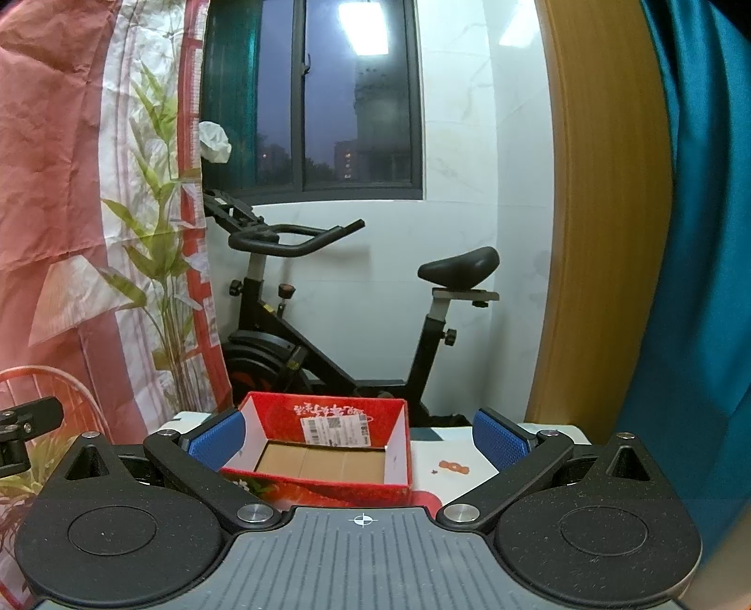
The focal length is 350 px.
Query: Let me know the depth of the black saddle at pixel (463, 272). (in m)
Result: 0.922 metres
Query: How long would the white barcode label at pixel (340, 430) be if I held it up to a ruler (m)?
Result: 0.131 metres
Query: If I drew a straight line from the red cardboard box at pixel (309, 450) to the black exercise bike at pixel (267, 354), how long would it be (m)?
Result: 0.520 metres
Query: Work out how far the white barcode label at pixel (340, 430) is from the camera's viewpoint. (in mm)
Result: 669 millimetres
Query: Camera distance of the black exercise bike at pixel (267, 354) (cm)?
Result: 113.3 centimetres
